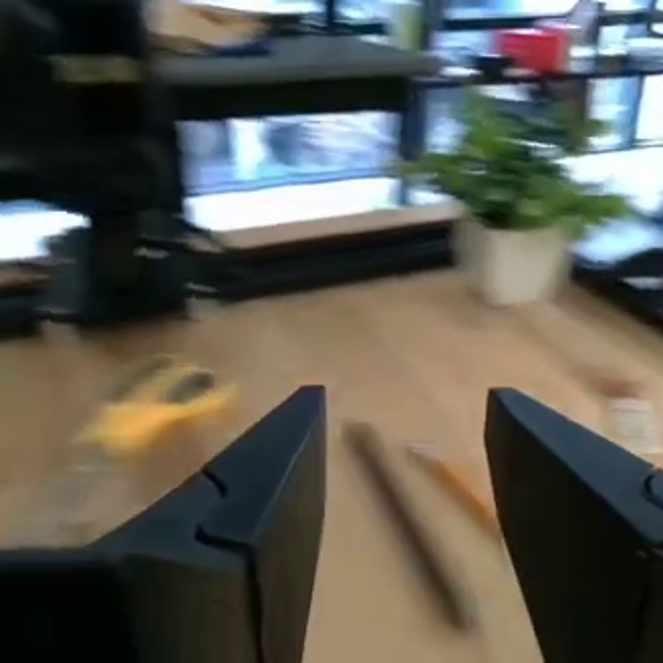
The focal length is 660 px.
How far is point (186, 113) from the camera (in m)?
0.792
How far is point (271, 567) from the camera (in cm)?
6.5
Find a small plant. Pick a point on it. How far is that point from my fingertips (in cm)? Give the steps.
Where the fingertips would meet: pixel (417, 411), depth ≈ 10.9 cm
Small plant: pixel (498, 172), depth ≈ 46.4 cm
Forward = object depth - fingertip depth = 46.4 - 10.9 = 35.5 cm
Right of the fingertips ≈ 9.2 cm
Down from the fingertips ≈ -10.9 cm
Distance = √(forward² + right² + down²) = √(35.5² + 9.2² + (-10.9)²) = 38.3 cm
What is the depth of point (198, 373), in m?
0.433
